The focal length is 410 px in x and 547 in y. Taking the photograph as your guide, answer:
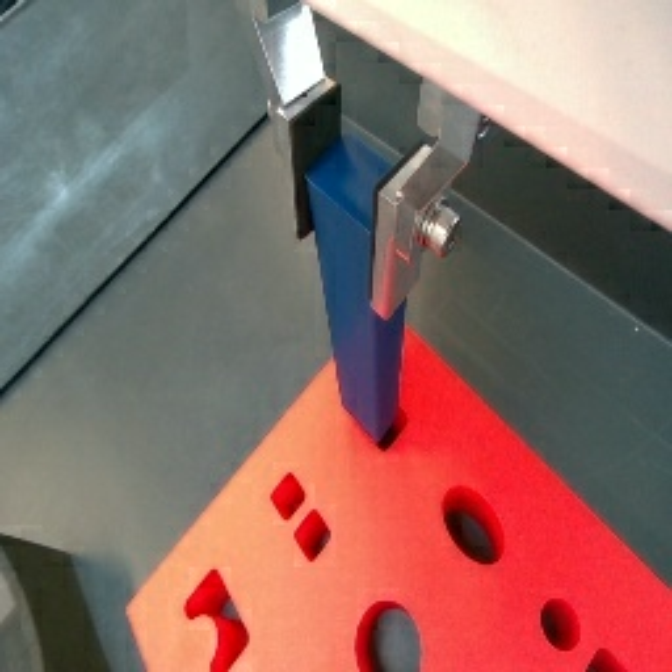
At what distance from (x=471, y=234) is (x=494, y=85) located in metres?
0.313

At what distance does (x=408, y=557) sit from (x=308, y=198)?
6.62 inches

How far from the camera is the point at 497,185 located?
350 millimetres

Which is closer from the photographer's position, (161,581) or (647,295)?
(161,581)

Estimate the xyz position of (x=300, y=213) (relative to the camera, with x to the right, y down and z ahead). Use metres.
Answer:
(-0.010, -0.032, 0.143)

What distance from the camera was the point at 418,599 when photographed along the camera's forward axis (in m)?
0.224

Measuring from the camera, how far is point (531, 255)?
0.345m

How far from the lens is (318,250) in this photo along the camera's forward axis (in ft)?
0.513

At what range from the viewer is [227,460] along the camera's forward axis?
33.4 centimetres

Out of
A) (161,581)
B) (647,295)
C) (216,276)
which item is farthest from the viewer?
(216,276)

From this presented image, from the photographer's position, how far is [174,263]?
1.421ft

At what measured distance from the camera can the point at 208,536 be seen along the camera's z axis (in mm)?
263

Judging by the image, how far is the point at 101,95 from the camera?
437 millimetres

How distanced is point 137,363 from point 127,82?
23.7 cm

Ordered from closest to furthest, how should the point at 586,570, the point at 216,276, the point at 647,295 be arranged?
the point at 586,570
the point at 647,295
the point at 216,276

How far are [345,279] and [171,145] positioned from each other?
385 mm

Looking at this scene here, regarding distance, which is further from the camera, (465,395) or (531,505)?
(465,395)

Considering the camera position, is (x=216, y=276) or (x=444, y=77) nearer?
(x=444, y=77)

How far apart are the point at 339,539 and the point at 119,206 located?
366 millimetres

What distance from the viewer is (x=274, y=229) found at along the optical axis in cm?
42.1

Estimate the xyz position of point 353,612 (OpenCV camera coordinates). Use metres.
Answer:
(0.014, 0.117, 0.228)

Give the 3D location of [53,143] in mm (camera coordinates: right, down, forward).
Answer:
(-287, -151, 424)

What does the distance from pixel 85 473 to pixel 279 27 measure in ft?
1.158
